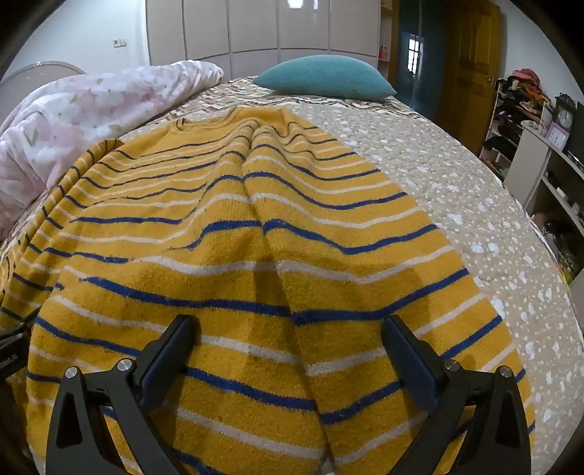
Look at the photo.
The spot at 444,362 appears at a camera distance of 2.5in.
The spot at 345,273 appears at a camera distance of 4.3in.
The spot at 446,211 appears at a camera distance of 6.7in.
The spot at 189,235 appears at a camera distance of 4.6in.
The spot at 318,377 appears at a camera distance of 3.1in.
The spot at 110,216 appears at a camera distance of 6.5in.
